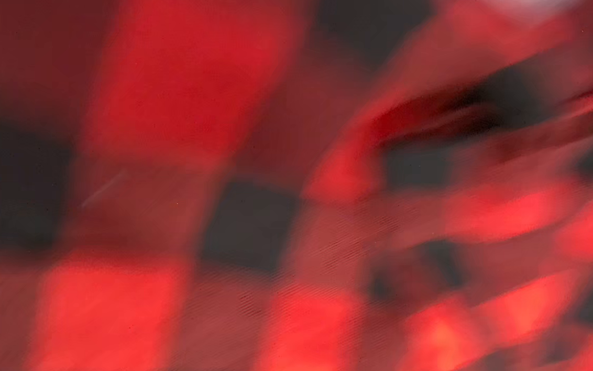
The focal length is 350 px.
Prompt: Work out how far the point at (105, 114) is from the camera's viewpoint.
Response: roughly 4.1 inches

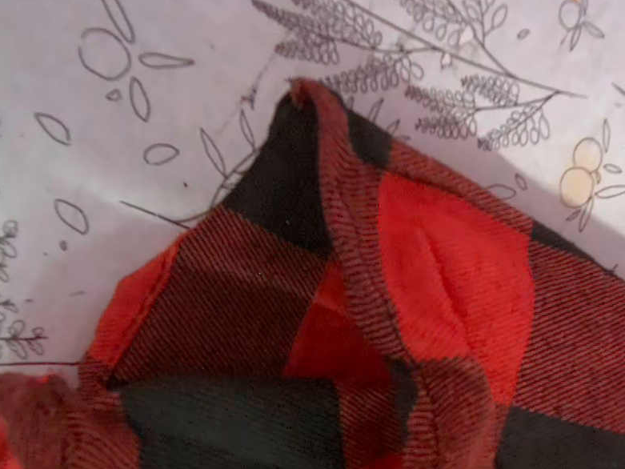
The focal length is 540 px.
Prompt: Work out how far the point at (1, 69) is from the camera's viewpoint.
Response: roughly 4.5 inches

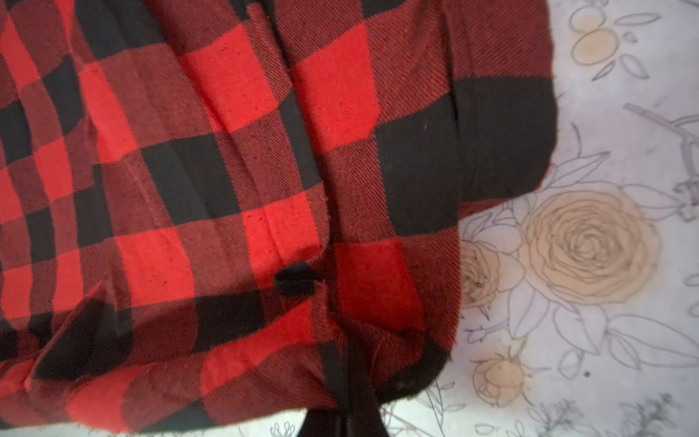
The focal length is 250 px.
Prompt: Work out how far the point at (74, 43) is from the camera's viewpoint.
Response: roughly 5.2 inches

